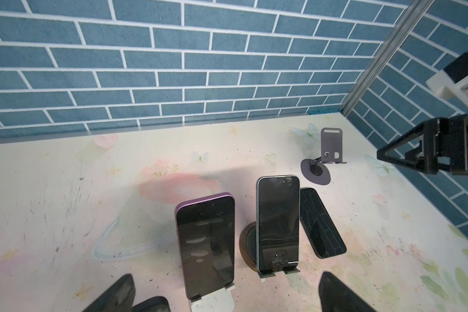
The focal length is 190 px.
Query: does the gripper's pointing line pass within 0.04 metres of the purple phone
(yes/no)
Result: No.
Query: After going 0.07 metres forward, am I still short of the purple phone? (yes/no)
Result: Yes.
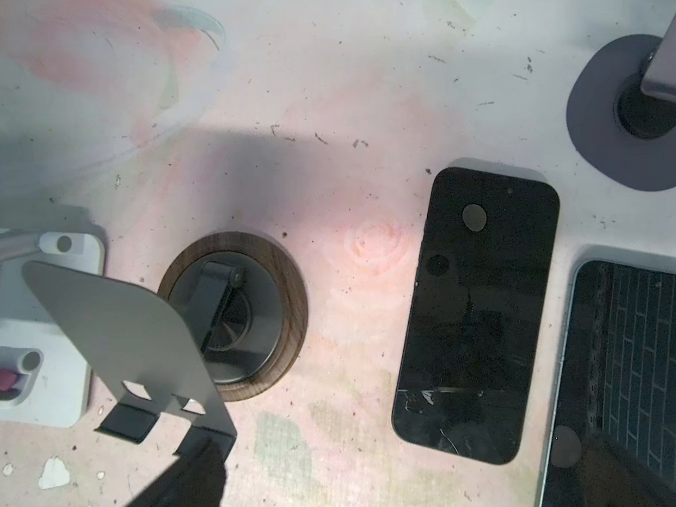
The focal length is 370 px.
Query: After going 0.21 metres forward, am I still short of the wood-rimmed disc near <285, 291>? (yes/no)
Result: No.
